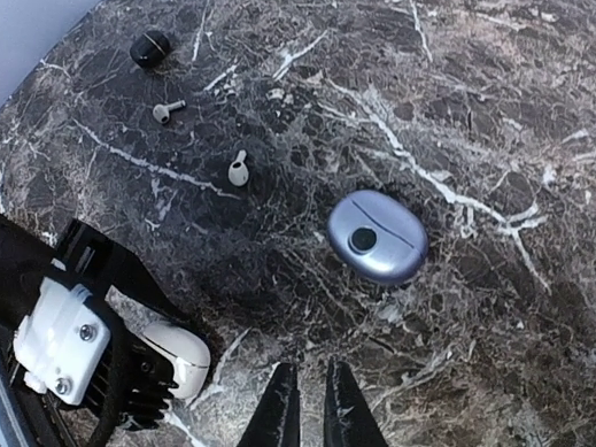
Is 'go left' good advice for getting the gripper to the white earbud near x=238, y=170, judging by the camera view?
yes
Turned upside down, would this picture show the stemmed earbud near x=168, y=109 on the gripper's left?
no
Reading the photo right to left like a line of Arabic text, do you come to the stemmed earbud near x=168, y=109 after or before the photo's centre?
after
